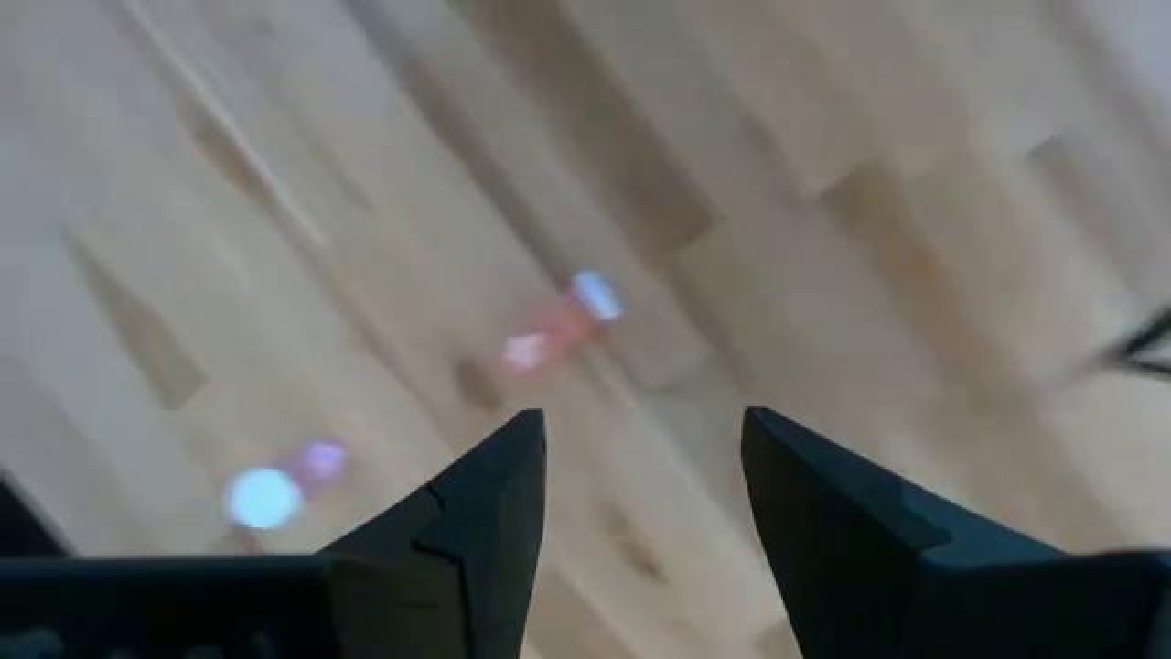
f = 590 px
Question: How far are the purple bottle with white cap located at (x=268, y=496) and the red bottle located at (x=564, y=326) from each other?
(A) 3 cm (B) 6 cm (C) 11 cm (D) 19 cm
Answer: D

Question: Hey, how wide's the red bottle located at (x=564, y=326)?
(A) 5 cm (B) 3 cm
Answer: B

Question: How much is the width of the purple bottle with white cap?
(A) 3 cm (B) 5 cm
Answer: A

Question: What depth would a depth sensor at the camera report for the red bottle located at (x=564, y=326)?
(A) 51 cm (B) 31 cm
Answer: B

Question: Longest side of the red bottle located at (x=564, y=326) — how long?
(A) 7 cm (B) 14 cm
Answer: A

